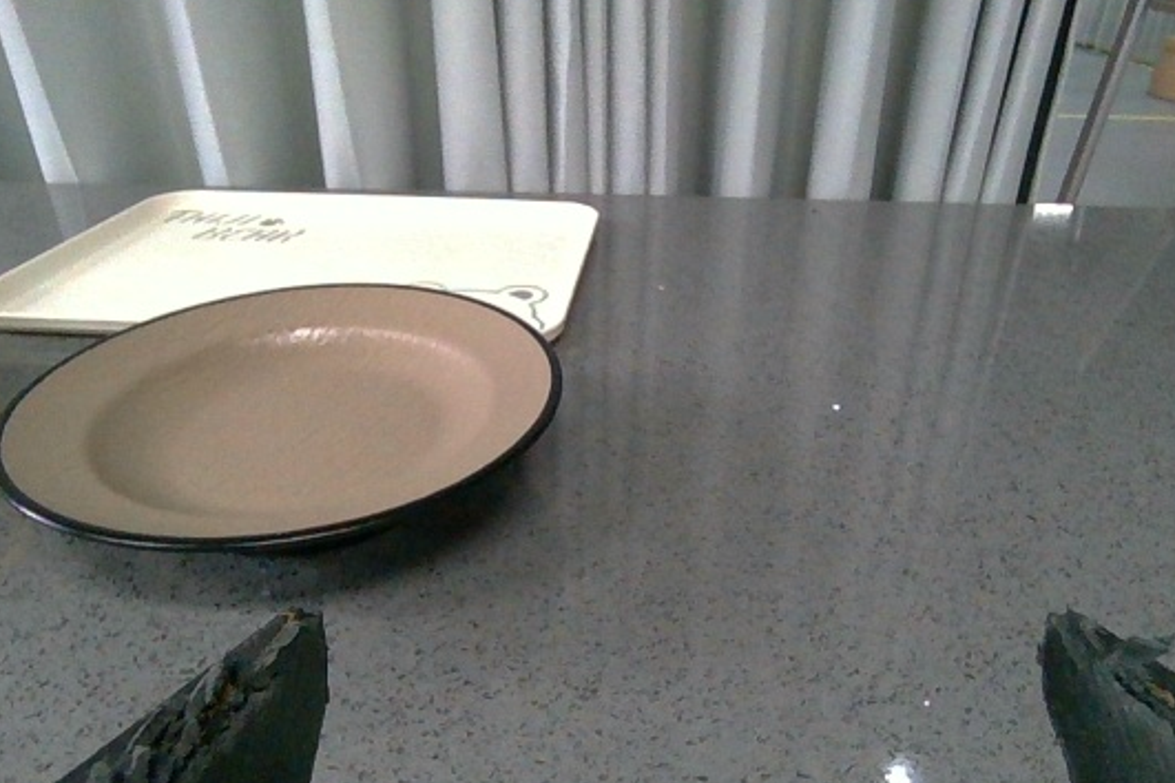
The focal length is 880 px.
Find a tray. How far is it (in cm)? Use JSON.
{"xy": [186, 248], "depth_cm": 65.9}
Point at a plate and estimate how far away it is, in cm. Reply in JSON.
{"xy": [290, 416], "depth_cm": 40.6}
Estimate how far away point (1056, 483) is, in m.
0.396
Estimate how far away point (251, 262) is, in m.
0.638
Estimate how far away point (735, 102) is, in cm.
76.8
